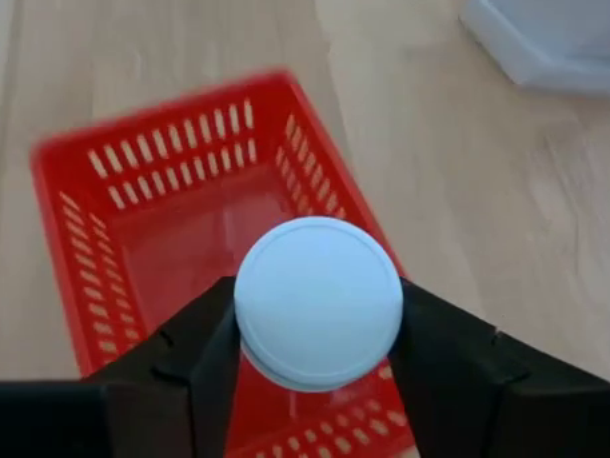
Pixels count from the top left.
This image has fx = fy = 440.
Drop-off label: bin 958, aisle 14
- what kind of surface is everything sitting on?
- a light wood-look surface
- How far is the object at column 318, row 302 to the basket at column 139, row 178? Reply in plain English.
- I get 141 mm.
- which of the basket at column 139, row 178 and the object at column 318, row 302 does the camera see from farther away
Reply in plain English.
- The basket lies farther out.
- how wide would u say the object at column 318, row 302 is
Reply in plain English.
- I'd say 35 mm.
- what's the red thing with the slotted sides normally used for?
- holding or sorting small items
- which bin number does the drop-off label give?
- bin 958
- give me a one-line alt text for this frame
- A black gripper holds a round white-topped object over a red slotted basket.
